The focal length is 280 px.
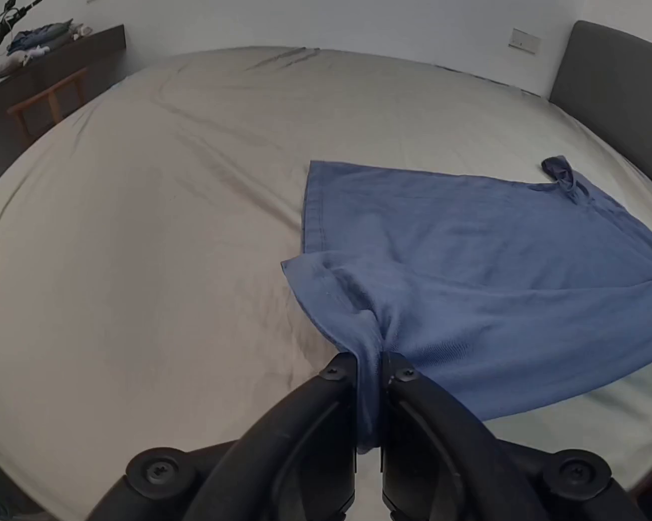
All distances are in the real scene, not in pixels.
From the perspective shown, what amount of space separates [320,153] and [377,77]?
542mm

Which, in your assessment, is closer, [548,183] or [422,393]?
[422,393]

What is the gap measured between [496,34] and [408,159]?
115.1 cm

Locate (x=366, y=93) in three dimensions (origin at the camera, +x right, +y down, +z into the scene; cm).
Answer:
(9.3, -42.9, 64.3)

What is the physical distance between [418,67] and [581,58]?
2.742 feet

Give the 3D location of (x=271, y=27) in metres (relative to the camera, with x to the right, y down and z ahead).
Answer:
(-0.276, -0.995, 0.954)

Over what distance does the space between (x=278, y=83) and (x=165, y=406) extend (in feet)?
2.46

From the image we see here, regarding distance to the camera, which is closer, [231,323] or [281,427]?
[281,427]

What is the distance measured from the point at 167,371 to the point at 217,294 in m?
0.09

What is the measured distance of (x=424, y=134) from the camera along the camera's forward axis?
0.50 metres

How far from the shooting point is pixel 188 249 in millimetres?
298

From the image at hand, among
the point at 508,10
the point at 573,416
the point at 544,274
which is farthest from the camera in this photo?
the point at 508,10

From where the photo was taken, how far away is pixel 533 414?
0.18 m

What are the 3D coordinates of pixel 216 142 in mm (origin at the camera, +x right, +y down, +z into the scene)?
(-195, -197, 446)

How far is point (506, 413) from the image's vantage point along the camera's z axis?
0.557 ft

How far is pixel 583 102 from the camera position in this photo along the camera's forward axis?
77.2cm

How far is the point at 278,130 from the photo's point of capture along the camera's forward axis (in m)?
0.48

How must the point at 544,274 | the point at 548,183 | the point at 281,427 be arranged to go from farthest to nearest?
the point at 548,183, the point at 544,274, the point at 281,427

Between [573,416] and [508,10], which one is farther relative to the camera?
[508,10]

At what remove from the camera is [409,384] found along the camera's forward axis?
8.1 centimetres

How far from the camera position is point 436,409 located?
68 mm

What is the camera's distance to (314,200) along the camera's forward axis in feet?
1.13

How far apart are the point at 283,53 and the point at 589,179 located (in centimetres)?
112.9
